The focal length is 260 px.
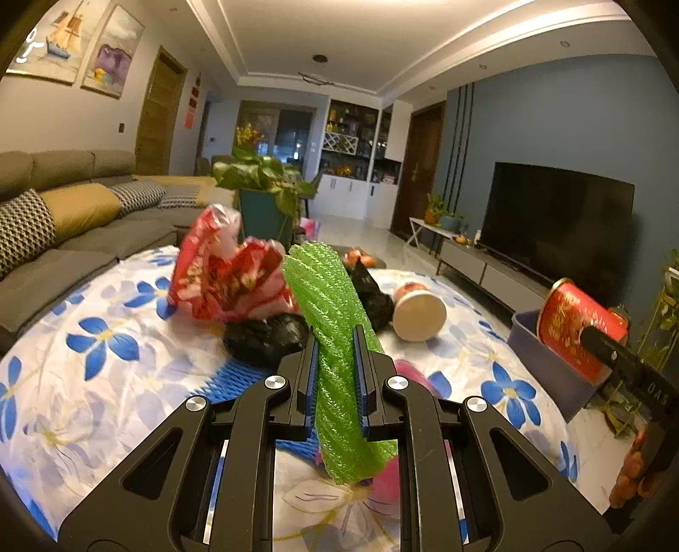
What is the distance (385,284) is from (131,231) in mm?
1331

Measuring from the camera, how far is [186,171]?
10.810ft

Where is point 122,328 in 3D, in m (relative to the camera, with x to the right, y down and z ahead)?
(-0.242, 0.064, 0.212)

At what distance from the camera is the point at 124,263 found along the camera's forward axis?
1.130 feet

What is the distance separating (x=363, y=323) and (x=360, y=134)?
5.14 metres

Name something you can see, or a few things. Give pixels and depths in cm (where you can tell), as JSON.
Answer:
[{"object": "green foam net sleeve", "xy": [327, 297]}, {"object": "floral tabletop", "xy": [106, 374]}, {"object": "red plastic bag", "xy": [221, 272], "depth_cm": 23.1}]

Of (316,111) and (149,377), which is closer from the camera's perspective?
(149,377)

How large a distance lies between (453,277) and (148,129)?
11.932 ft

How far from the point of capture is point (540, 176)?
56.59 inches

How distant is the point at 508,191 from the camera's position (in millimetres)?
1787

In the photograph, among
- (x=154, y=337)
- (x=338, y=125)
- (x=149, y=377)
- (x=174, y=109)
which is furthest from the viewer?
(x=338, y=125)

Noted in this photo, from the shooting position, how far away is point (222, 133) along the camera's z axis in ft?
13.05

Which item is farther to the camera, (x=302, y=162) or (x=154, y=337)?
(x=302, y=162)

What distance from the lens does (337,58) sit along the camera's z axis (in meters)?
2.81

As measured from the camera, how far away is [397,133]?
4.03 metres

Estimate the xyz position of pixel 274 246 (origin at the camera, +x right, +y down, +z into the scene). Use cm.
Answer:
(-6.3, -2.6, 25.4)

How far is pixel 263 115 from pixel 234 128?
61.0 centimetres

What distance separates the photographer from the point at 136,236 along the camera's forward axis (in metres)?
0.99
